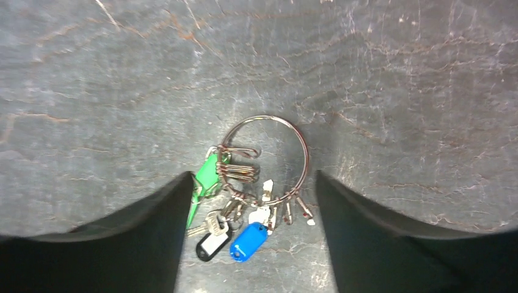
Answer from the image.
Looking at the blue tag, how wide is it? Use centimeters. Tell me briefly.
The breadth of the blue tag is about 2.2 cm.
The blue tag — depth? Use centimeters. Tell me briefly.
From the viewpoint of this photo, the blue tag is 25.7 cm away.
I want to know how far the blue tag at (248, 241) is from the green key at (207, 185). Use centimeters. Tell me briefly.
distance from the blue tag at (248, 241) to the green key at (207, 185) is roughly 6.8 cm
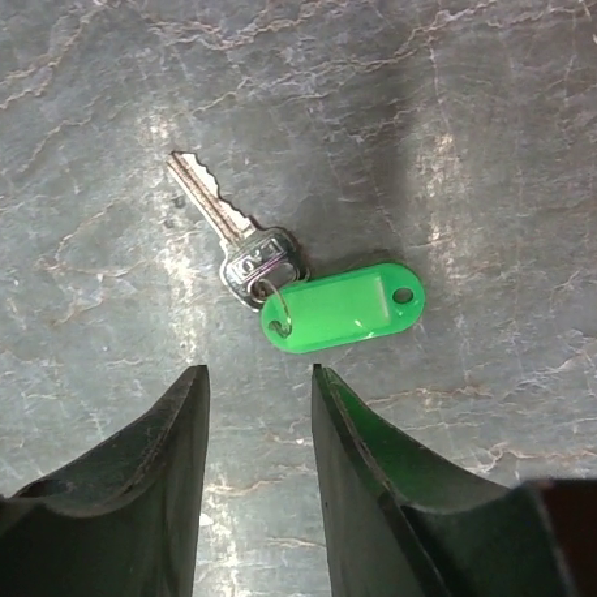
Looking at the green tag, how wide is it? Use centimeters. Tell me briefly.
The breadth of the green tag is about 2.1 cm.
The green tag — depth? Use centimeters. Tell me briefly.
From the viewpoint of this photo, the green tag is 16.7 cm away.
